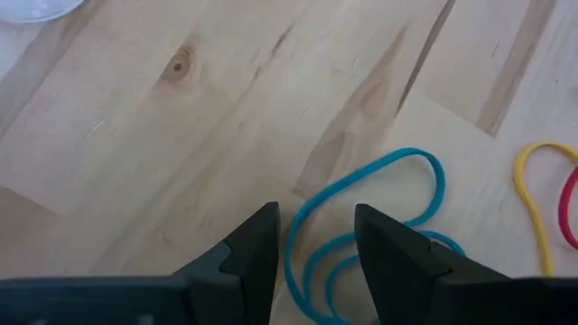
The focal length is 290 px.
How much distance separates the camera from pixel (125, 144), in centimeters? 10.5 centimetres.
Depth check: is pixel (423, 23) in front of pixel (43, 210) from the camera's point of view? Return a boolean. False
Where along the depth axis is pixel (69, 127), counting from the camera, in centimeters? 10.3 centimetres.
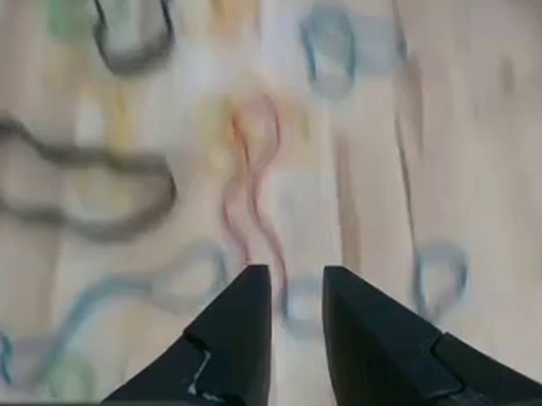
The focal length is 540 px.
How much distance separates the camera from pixel (20, 325), in centimeters? 32.0 centimetres.
Depth check: is pixel (60, 125) in front of pixel (405, 396) from the camera's point of view? Return a boolean. False
Where along the depth axis is pixel (141, 158), counting from the camera, in centimeters? 36.3 centimetres.
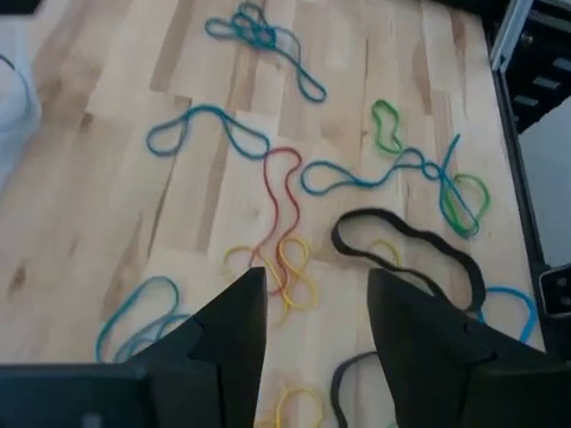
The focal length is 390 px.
How much distance separates the camera from pixel (261, 263), in centimeters? 32.1 centimetres.
Depth check: is pixel (145, 118) in front of pixel (359, 363) from the camera's point of view? Return a boolean. False
Where along the depth axis is pixel (311, 253), counting from the camera, in centimeters? 33.5 centimetres.
